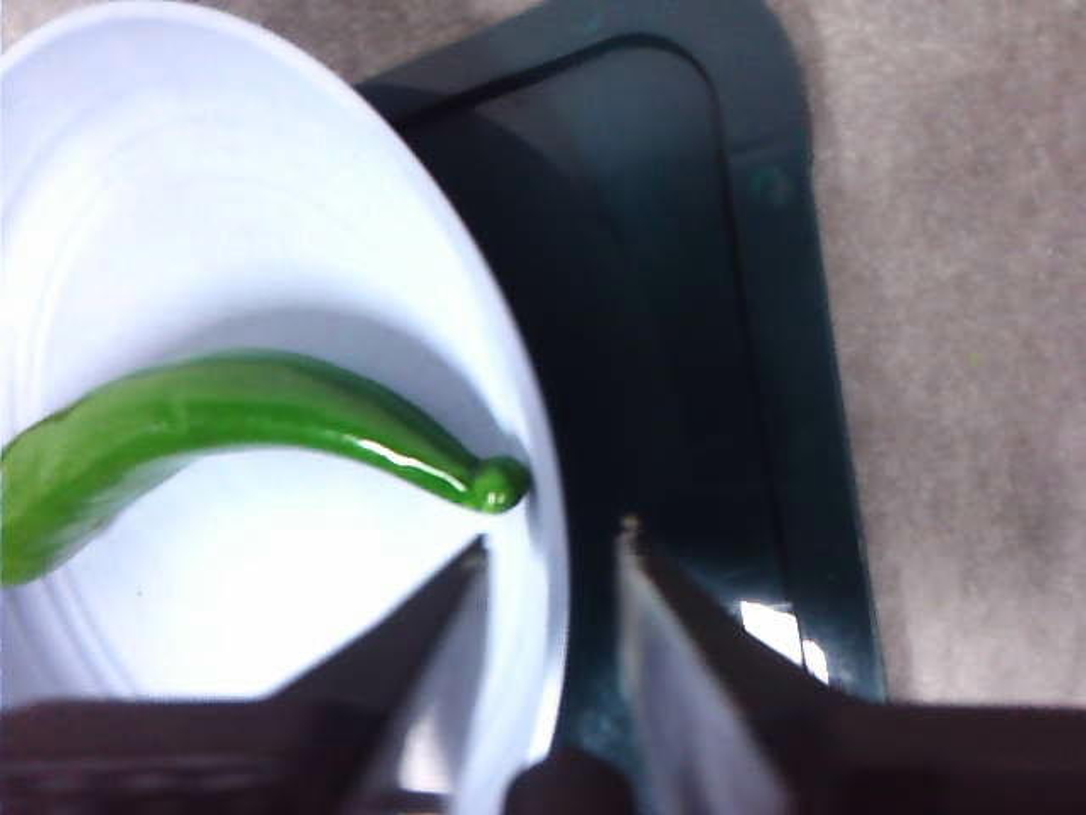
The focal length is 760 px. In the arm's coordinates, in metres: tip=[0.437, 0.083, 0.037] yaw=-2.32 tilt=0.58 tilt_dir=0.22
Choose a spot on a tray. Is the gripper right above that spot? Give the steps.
Tray: pixel (713, 255)
Going straight down, the gripper lands at: (555, 553)
Error right in the picture ≈ 0.024 m
Error up in the picture ≈ 0.052 m
Picture right, in the arm's axes = (cos(yaw), sin(yaw)) = (cos(-2.32), sin(-2.32)) = (-0.681, -0.732)
Picture up, in the arm's axes = (-sin(yaw), cos(yaw)) = (0.732, -0.681)
Move = error right · picture right + error up · picture up = 0.024 · (-0.681, -0.732) + 0.052 · (0.732, -0.681) = (0.022, -0.053) m
New position = tip + move = (0.437, 0.083) + (0.022, -0.053) = (0.459, 0.030) m
Distance to move = √(0.022² + (-0.053)²) = 0.057 m
Lined up (within 0.02 m)? 0.057 ≥ 0.02, so no
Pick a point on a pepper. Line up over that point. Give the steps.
Pepper: pixel (223, 427)
Going straight down, the gripper lands at: (555, 553)
Error right in the picture ≈ -0.060 m
Error up in the picture ≈ 0.021 m
Picture right, in the arm's axes = (cos(yaw), sin(yaw)) = (cos(-2.32), sin(-2.32)) = (-0.681, -0.732)
Picture up, in the arm's axes = (-sin(yaw), cos(yaw)) = (0.732, -0.681)
Move = error right · picture right + error up · picture up = -0.060 · (-0.681, -0.732) + 0.021 · (0.732, -0.681) = (0.056, 0.030) m
New position = tip + move = (0.437, 0.083) + (0.056, 0.030) = (0.493, 0.113) m
Distance to move = √(0.056² + 0.030²) = 0.064 m
Lined up already (within 0.02 m)? 0.064 ≥ 0.02, so no
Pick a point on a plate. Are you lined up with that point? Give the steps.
Plate: pixel (206, 170)
Going straight down, the gripper lands at: (555, 553)
Error right in the picture ≈ -0.077 m
Error up in the picture ≈ 0.072 m
Picture right, in the arm's axes = (cos(yaw), sin(yaw)) = (cos(-2.32), sin(-2.32)) = (-0.681, -0.732)
Picture up, in the arm's axes = (-sin(yaw), cos(yaw)) = (0.732, -0.681)
Move = error right · picture right + error up · picture up = -0.077 · (-0.681, -0.732) + 0.072 · (0.732, -0.681) = (0.105, 0.007) m
New position = tip + move = (0.437, 0.083) + (0.105, 0.007) = (0.542, 0.090) m
Distance to move = √(0.105² + 0.007²) = 0.105 m
Lined up (within 0.02 m)? 0.105 ≥ 0.02, so no
